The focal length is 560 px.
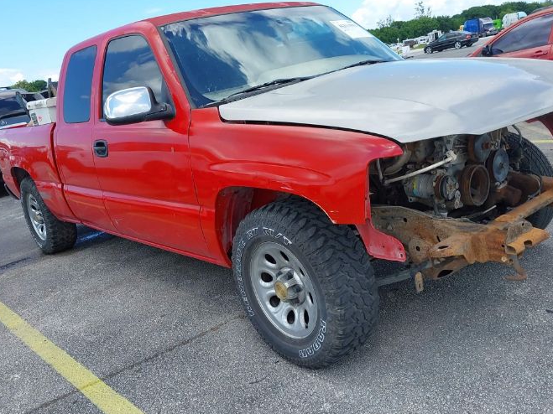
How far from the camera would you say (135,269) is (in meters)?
4.90

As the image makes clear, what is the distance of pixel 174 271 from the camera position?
15.3 ft

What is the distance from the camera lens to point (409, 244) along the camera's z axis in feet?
9.03

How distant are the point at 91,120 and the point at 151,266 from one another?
1403 millimetres

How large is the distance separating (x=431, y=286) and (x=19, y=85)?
47.0 meters

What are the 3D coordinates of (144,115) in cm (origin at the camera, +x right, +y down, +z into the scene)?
(-74, -52, 319)

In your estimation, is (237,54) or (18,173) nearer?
(237,54)

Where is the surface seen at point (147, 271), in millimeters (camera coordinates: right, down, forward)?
(-1098, 553, 4789)

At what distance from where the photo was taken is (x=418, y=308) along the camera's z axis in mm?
3389

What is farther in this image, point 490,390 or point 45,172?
point 45,172

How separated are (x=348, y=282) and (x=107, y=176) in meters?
2.17

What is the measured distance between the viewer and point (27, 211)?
5933 mm

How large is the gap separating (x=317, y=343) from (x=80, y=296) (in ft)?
8.06

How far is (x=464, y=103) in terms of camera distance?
8.41 ft

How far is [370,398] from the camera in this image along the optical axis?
8.68 ft

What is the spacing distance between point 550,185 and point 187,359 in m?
2.36

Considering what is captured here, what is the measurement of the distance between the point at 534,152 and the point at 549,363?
64.2 inches

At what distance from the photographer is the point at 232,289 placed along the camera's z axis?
13.5ft

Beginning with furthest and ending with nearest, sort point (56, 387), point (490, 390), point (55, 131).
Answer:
1. point (55, 131)
2. point (56, 387)
3. point (490, 390)

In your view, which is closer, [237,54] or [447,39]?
[237,54]

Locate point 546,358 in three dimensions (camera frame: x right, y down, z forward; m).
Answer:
(1.31, 0.74, 2.74)

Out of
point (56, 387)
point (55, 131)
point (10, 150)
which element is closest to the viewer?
point (56, 387)

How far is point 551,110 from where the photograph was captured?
2.77m
